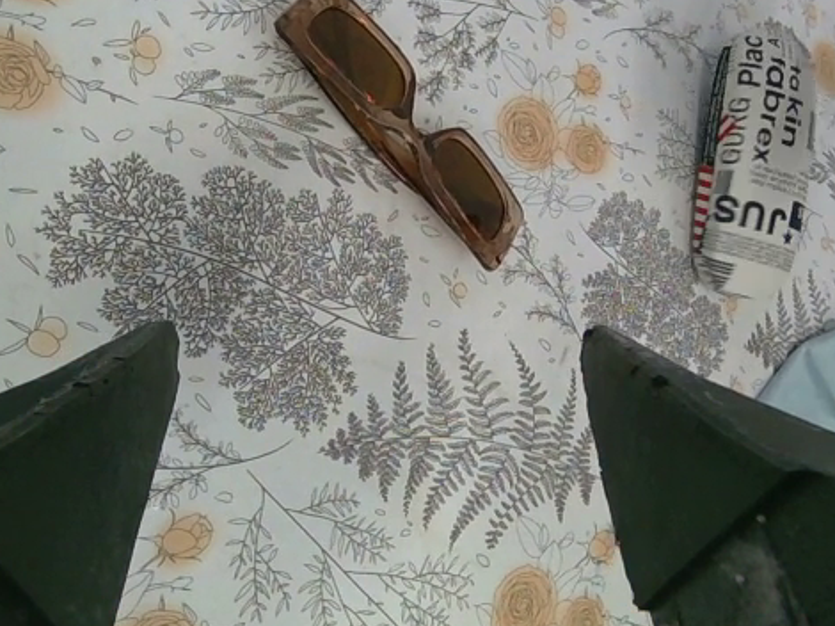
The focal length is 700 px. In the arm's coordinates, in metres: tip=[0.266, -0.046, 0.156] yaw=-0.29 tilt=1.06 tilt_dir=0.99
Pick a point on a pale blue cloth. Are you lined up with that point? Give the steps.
Pale blue cloth: pixel (818, 386)
Going straight down, the gripper lands at: (208, 335)
Error right in the image: about 0.399 m
Error up in the image: about -0.028 m
Image right, in the arm's axes = (cos(yaw), sin(yaw)) = (cos(-0.29), sin(-0.29)) = (0.958, -0.286)
Image up, in the arm's axes = (-sin(yaw), cos(yaw)) = (0.286, 0.958)
Move = error right * image right + error up * image up = 0.399 * (0.958, -0.286) + (-0.028) * (0.286, 0.958) = (0.374, -0.141) m
Goal = tip + move = (0.266, -0.046) + (0.374, -0.141) = (0.640, -0.187) m
Distance to move = sqrt(0.374^2 + (-0.141)^2) = 0.400 m
Lined up (within 0.02 m)? 0.400 >= 0.02, so no
